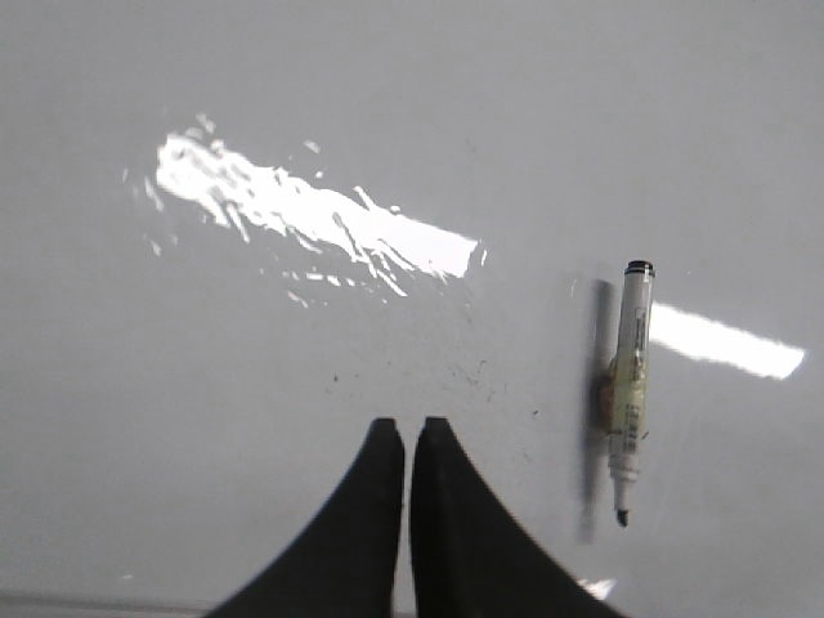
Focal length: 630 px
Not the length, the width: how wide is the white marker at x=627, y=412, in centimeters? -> Around 1.5 cm across.
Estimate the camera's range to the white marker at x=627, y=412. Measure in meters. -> 0.310 m or so.
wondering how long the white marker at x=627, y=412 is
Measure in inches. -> close to 5.3 in
